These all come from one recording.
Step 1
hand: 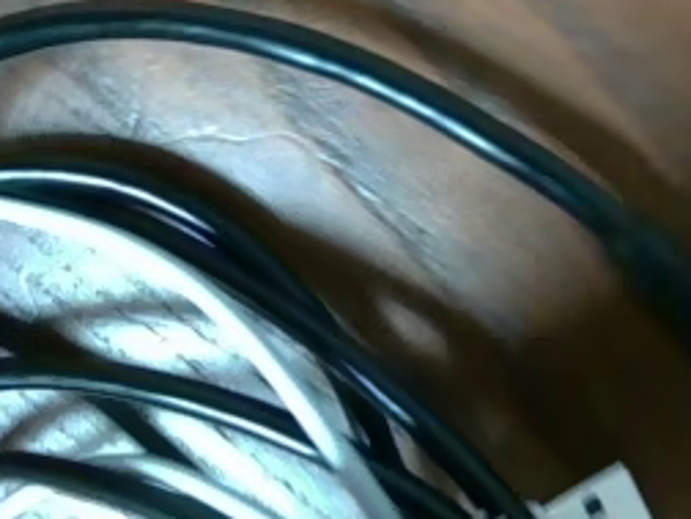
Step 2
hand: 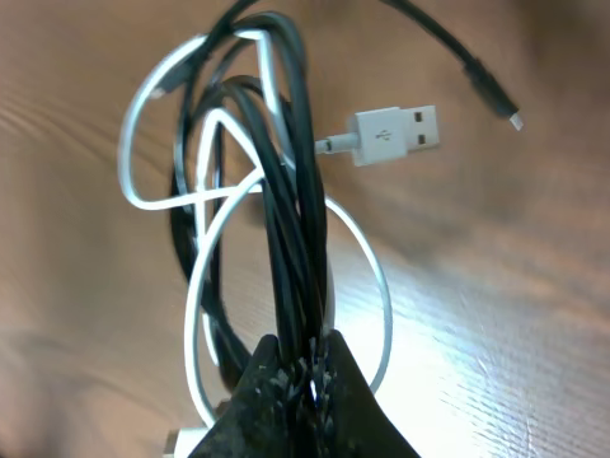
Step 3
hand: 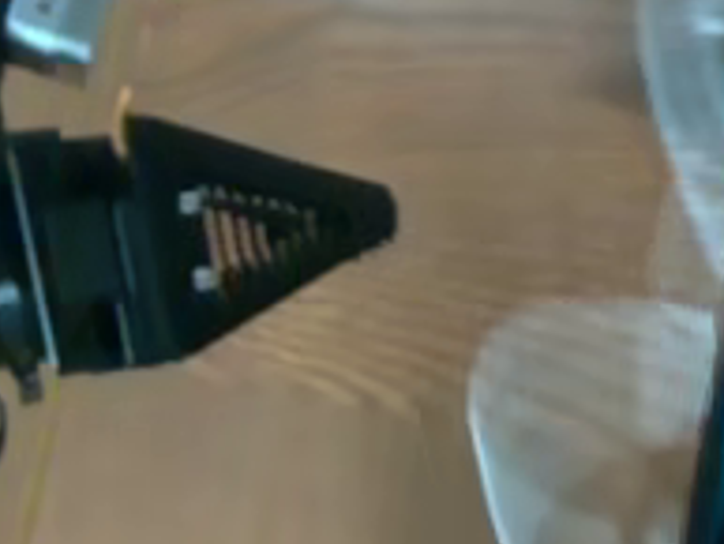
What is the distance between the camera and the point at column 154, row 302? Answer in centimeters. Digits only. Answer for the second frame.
33.3

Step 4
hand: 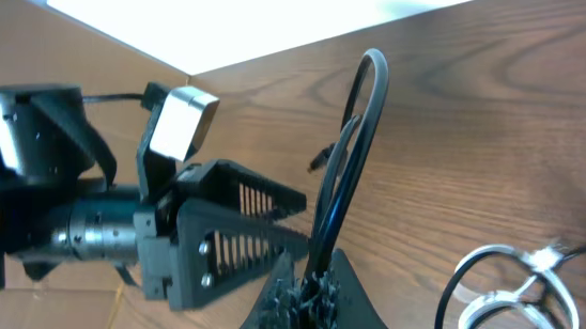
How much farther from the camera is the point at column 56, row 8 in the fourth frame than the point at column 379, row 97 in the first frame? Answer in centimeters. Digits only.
66.3

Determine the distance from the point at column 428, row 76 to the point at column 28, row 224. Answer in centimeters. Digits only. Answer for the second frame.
42.2

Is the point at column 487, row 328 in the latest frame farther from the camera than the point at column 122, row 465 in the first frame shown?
Yep.

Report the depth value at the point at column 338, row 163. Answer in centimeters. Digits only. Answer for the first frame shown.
11.0

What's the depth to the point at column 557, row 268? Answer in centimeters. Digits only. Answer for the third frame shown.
56.7

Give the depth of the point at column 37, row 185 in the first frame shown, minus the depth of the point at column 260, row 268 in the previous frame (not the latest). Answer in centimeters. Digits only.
-24.5

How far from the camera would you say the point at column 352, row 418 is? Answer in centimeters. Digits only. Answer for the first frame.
11.1

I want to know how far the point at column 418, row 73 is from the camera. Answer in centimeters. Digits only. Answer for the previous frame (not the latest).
71.0

